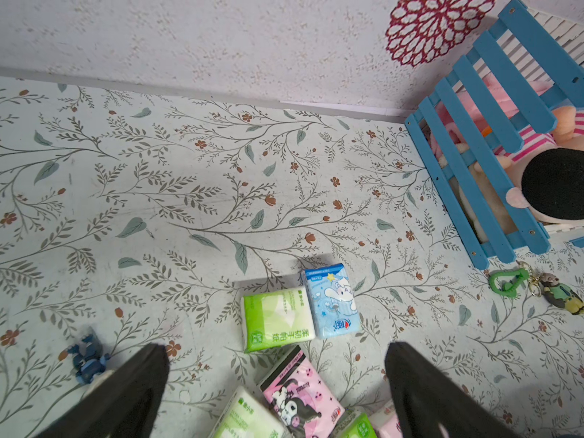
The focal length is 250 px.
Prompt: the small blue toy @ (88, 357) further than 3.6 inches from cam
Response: Yes

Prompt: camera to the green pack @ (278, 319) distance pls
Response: 26.6 centimeters

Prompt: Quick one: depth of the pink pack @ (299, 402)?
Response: 24.3 centimeters

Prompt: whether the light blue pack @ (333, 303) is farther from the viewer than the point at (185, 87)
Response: No

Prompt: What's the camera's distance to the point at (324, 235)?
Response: 35.8 centimeters

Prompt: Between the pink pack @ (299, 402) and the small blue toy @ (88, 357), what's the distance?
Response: 20.0 centimeters

